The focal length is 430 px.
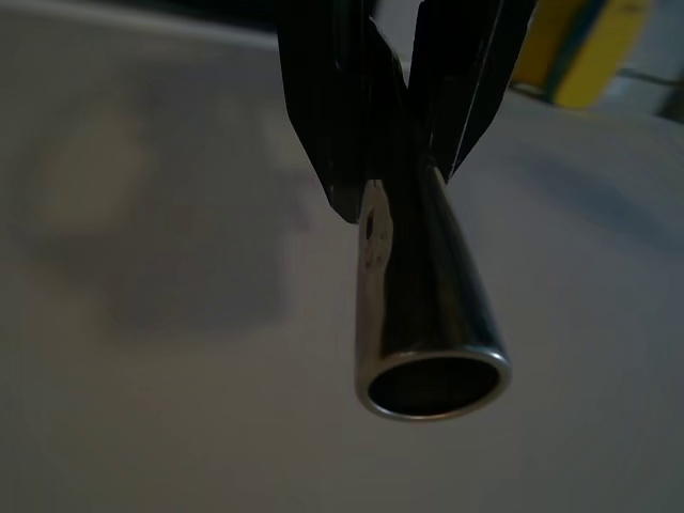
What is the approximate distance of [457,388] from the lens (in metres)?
0.065

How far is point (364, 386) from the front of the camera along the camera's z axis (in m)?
0.061

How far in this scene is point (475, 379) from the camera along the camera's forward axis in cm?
6.4

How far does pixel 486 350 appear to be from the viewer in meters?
0.059
